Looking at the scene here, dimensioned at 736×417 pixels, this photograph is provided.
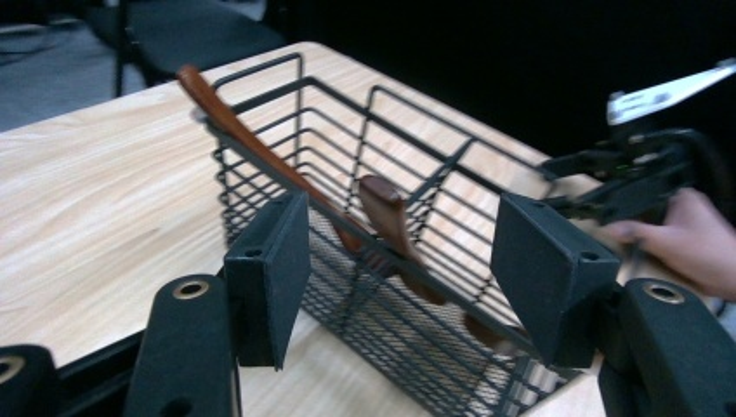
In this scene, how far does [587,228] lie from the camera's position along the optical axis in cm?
39.2

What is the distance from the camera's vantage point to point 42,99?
4.400 ft

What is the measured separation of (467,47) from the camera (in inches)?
47.52

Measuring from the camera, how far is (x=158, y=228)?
0.299 metres

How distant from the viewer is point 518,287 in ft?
0.309

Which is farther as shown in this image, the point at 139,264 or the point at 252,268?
the point at 139,264

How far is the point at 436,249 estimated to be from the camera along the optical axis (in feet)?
1.033

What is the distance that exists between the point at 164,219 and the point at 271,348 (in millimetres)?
272

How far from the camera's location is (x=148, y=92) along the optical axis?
42.7 centimetres

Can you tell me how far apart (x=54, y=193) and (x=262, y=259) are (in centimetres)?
33.3

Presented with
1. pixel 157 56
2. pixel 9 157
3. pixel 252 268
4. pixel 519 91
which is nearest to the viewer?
pixel 252 268

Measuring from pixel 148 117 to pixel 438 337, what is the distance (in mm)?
362

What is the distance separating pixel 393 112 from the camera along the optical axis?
49.3cm

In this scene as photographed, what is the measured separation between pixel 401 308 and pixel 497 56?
1091 mm

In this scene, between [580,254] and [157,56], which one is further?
[157,56]

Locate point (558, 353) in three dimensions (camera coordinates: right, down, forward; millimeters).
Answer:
(40, 31, 79)

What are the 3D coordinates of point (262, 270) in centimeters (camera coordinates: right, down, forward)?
(-2.0, 1.1, 7.0)
